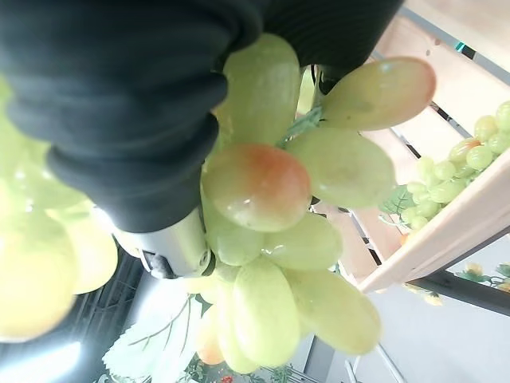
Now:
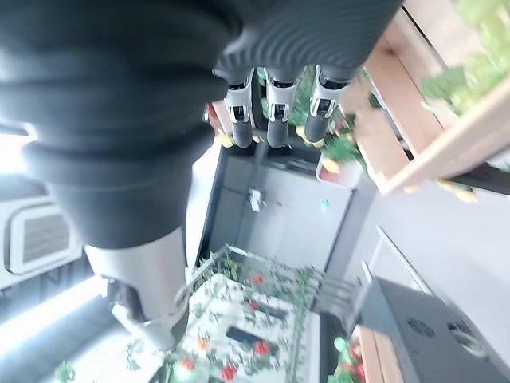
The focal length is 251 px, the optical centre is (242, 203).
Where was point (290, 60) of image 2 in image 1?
moved
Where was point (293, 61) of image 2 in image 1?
moved
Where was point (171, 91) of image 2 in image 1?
on the gripper
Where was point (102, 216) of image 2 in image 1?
moved
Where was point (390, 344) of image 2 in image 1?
out of view
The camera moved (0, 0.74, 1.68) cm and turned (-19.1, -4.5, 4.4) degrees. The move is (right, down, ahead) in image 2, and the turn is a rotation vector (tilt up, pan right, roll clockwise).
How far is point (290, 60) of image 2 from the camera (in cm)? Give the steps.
Same point in image 1: it moved, so can't triangulate
Depth: about 8.8 cm
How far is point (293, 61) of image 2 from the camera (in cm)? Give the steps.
Same point in image 1: it moved, so can't triangulate
Depth: about 8.9 cm
